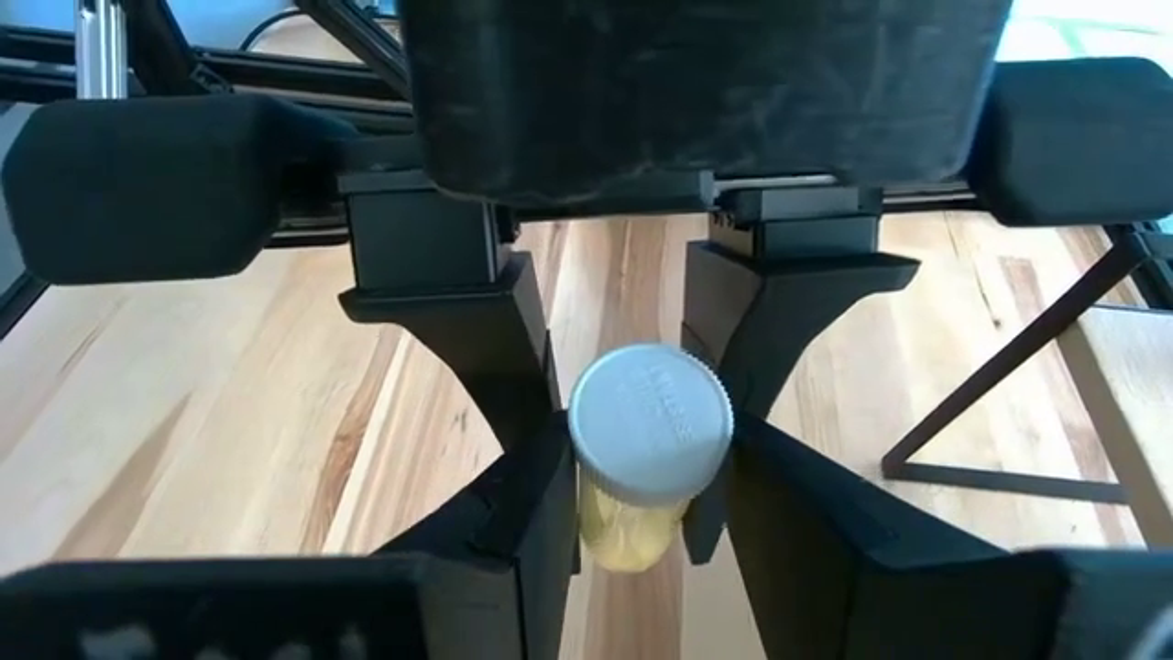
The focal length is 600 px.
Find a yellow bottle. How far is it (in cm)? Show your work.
Position in the image: (649, 400)
Edge pixels: (580, 463), (726, 449)
Apparent span = √((726 - 580)² + (463 - 449)²) = 147 px
Actual span ≈ 2.3 cm
Distance = focal length · actual span / apparent span = 600 · 2.3 / 147 = 9.4 cm
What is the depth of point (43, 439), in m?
0.31
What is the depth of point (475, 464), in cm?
31.4
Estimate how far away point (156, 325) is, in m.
0.35
